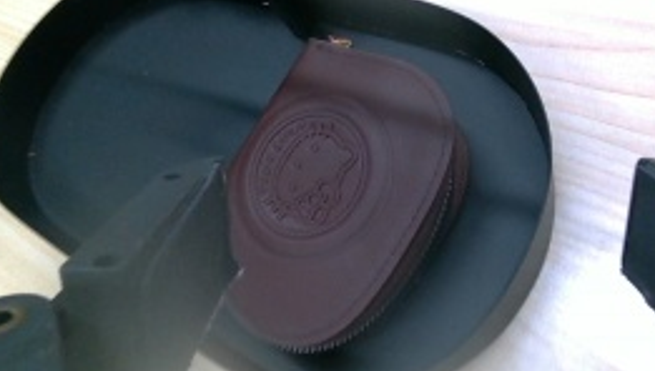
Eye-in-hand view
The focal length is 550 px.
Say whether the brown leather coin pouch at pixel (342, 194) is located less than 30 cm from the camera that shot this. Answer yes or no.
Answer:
yes
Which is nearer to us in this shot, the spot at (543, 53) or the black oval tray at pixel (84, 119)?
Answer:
the spot at (543, 53)
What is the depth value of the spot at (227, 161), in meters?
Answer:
about 0.256 m
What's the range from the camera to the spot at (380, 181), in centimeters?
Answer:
about 18.3 cm
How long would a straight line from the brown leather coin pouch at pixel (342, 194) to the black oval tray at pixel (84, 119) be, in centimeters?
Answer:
about 19.1 cm
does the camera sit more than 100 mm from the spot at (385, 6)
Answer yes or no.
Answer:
yes
